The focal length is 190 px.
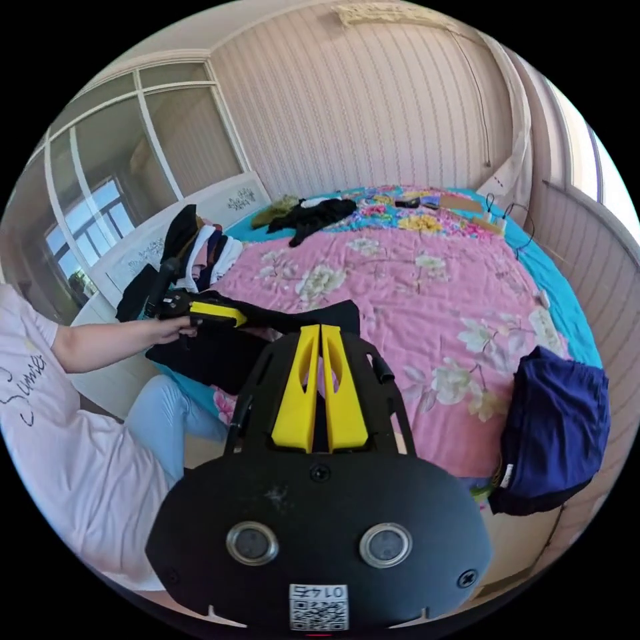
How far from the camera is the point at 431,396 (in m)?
0.256

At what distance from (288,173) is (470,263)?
5.853 ft

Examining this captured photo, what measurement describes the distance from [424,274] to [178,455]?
0.790 metres

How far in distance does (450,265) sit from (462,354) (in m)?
0.297

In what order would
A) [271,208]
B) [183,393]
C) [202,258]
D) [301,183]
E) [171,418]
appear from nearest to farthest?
[171,418]
[183,393]
[202,258]
[271,208]
[301,183]

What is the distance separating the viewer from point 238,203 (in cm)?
135.7

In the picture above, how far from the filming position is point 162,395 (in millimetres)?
406

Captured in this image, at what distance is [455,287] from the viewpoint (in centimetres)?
39.0

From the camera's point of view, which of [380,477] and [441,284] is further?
[441,284]

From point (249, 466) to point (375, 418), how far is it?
0.047 m

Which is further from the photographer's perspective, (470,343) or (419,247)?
(419,247)

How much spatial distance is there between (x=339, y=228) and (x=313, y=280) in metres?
0.399

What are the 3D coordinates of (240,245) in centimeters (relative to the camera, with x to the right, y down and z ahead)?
(-41.2, -41.1, 85.1)

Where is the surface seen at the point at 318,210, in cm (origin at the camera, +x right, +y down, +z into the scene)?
(-1.5, -60.2, 86.3)

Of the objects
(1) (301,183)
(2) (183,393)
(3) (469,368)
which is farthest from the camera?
(1) (301,183)

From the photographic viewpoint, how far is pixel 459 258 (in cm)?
45.2

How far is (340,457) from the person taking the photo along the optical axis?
48mm

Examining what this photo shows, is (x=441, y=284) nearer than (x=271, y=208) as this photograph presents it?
Yes

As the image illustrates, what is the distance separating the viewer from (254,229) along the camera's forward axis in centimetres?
115.8

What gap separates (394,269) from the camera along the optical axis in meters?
0.483

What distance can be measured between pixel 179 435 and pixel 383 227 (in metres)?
0.997

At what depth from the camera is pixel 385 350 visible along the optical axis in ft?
1.087

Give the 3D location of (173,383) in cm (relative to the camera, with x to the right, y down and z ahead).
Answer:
(-47.6, 18.3, 47.3)
